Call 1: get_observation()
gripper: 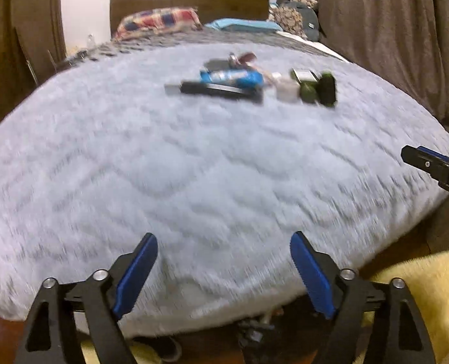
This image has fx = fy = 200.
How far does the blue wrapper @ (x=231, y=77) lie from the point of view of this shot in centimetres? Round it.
The blue wrapper @ (x=231, y=77) sits about 27 cm away.
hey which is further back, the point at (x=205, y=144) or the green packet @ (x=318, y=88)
The green packet @ (x=318, y=88) is the farther one.
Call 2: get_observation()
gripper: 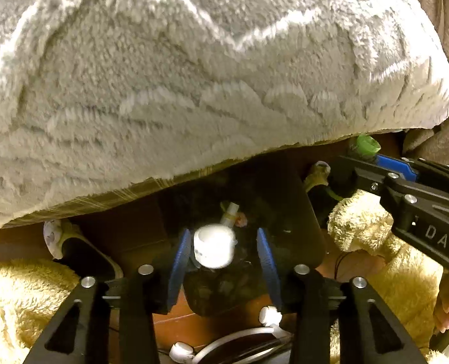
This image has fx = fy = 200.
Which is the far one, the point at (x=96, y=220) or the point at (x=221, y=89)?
the point at (x=96, y=220)
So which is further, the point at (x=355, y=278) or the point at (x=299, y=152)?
That would be the point at (x=299, y=152).
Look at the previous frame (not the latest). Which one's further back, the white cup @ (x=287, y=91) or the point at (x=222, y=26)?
The point at (x=222, y=26) sits farther back.
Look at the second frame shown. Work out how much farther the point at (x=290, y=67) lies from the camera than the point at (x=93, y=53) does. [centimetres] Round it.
That's about 3 cm.
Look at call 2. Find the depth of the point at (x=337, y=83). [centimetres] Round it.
Approximately 9 cm.
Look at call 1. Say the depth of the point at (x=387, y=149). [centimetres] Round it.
Somewhere near 20 cm.
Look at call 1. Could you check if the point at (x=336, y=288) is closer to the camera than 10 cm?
Yes
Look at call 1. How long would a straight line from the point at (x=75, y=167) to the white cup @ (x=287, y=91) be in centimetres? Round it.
It's about 28 cm.
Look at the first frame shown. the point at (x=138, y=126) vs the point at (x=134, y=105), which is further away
The point at (x=134, y=105) is more distant.
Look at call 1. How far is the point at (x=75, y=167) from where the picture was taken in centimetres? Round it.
15 cm, roughly.
